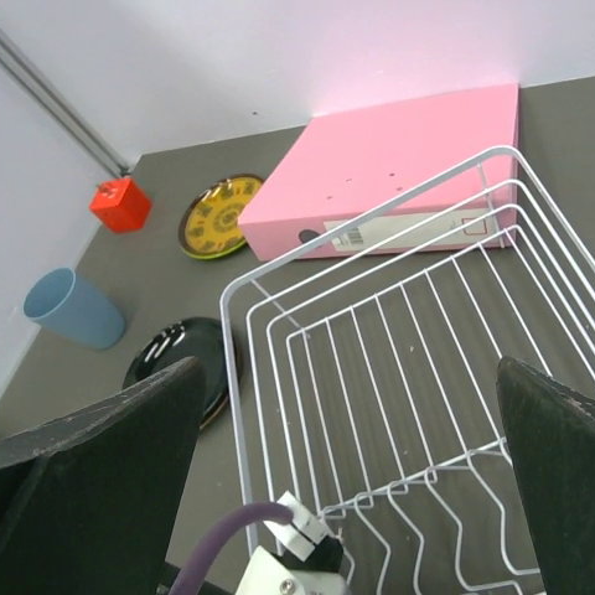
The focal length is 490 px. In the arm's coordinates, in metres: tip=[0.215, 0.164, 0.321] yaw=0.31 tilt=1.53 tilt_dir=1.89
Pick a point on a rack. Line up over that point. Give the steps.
Rack: at (370, 420)
Where the gripper would land: (488, 548)
Offset right in the picture ≈ -0.094 m
Offset up in the picture ≈ 0.119 m
Picture right, in the arm's axes = (cos(yaw), sin(yaw)) = (cos(0.31), sin(0.31)) = (0.952, 0.305)
Picture up, in the arm's axes = (-sin(yaw), cos(yaw)) = (-0.305, 0.952)
Move = offset right × picture right + offset up × picture up = -0.094 × (0.952, 0.305) + 0.119 × (-0.305, 0.952) = (-0.126, 0.085) m
New position = tip + move = (0.215, 0.164) + (-0.126, 0.085) = (0.089, 0.249) m
Length of the move = √((-0.126)² + 0.085²) = 0.152 m
Lined up before moving (within 0.02 m)? 0.152 ≥ 0.02, so no
